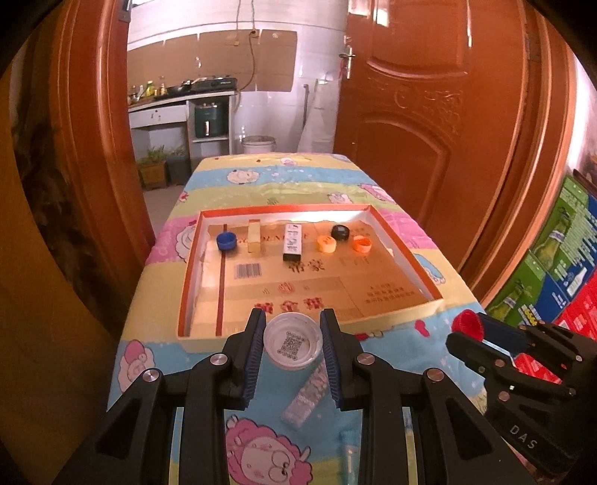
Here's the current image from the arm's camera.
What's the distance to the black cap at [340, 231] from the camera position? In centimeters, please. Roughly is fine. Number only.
36
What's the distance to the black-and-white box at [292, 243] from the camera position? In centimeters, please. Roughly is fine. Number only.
33
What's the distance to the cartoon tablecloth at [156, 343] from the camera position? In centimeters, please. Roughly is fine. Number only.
20
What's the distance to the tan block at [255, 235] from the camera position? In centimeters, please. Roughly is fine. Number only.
32
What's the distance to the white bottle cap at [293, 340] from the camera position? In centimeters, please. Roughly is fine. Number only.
12
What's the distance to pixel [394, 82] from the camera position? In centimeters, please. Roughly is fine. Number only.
62
